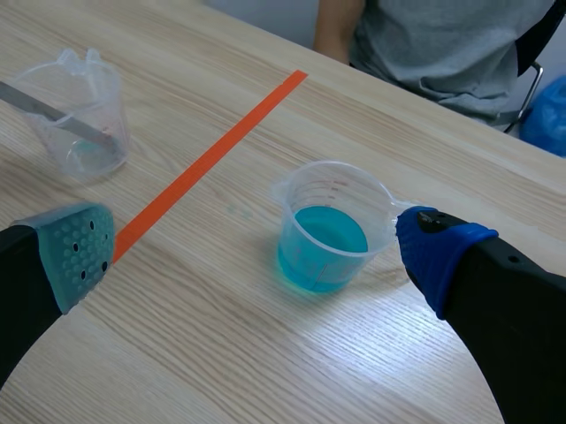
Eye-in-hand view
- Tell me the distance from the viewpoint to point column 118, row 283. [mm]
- Looking through the camera, point column 118, row 283 is about 298 mm away.
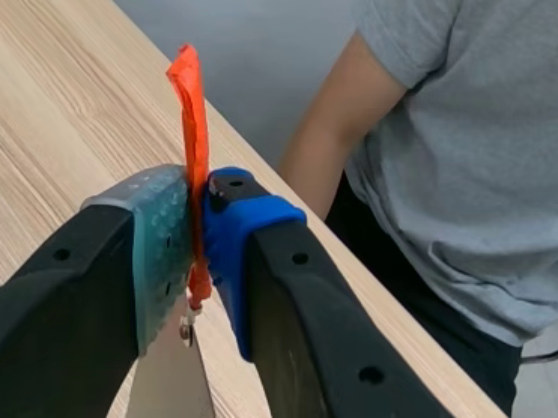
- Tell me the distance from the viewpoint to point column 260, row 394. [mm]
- Looking through the camera, point column 260, row 394 is about 447 mm away.
